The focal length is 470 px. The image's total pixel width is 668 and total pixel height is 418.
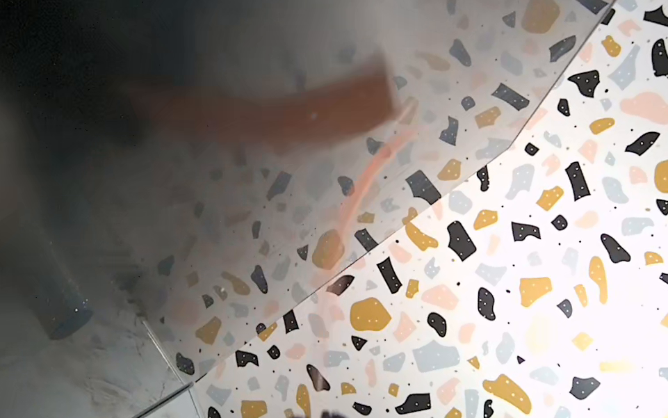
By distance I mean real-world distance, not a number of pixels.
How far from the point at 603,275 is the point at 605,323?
6.2 centimetres

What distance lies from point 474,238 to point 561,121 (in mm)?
201

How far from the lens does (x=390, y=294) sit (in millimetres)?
741

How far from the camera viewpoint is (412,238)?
2.391ft

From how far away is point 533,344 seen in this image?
0.705m

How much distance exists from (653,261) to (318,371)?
0.513 meters

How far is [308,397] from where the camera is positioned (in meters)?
0.780

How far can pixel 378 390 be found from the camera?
0.756 m

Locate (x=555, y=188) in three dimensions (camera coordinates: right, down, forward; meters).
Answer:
(0.319, -0.029, 0.684)

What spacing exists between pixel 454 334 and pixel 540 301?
0.131m

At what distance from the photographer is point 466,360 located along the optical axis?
28.51 inches

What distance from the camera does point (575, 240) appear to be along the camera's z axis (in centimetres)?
68.4

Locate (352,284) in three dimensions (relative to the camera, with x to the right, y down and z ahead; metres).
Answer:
(0.027, 0.111, 0.753)

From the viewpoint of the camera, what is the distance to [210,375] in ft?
2.677

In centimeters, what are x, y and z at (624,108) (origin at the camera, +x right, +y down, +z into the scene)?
(40.6, -13.3, 65.9)

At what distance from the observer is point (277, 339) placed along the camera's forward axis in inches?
30.99
